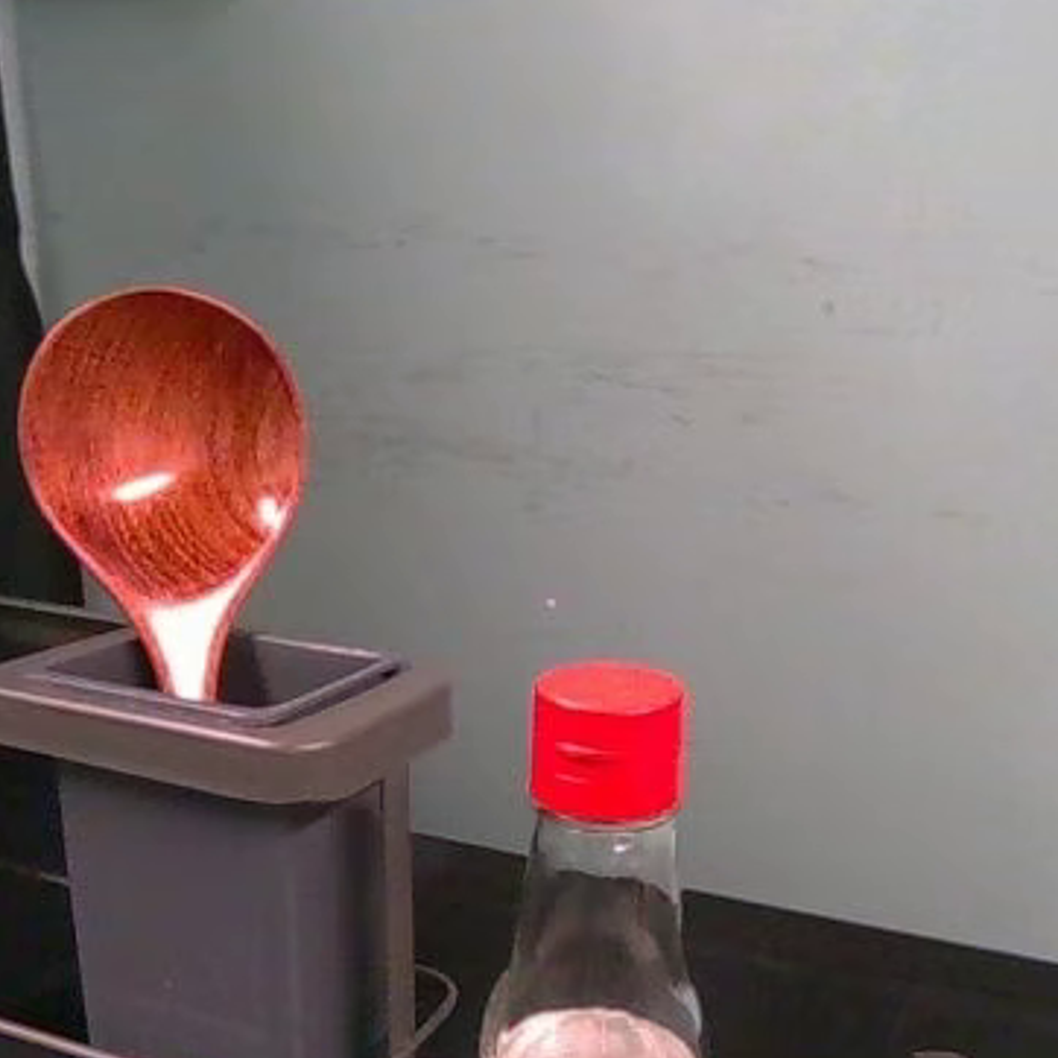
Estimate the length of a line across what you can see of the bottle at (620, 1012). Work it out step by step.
Actual span ~ 4.4 cm
Edges: (486, 1012), (702, 1012)
Span in the image = 702 - 486 = 216 px
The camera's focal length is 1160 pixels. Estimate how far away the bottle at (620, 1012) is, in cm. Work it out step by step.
Distance from the camera = focal length * actual span / span in the image = 1160 * 4.4 / 216 = 23.6 cm
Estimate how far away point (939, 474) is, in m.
0.714
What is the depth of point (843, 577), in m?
0.752
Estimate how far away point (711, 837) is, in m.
0.834
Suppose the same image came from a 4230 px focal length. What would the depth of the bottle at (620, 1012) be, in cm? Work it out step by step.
Distance from the camera = focal length * actual span / span in the image = 4230 * 4.4 / 216 = 86.2 cm
